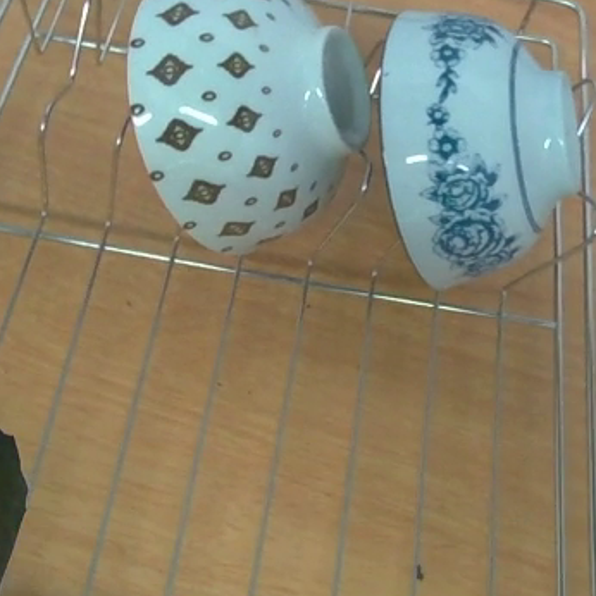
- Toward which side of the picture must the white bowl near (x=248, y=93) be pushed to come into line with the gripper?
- right
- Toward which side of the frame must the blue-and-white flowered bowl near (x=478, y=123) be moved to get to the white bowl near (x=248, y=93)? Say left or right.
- left
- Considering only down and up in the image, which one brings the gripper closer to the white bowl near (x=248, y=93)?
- up
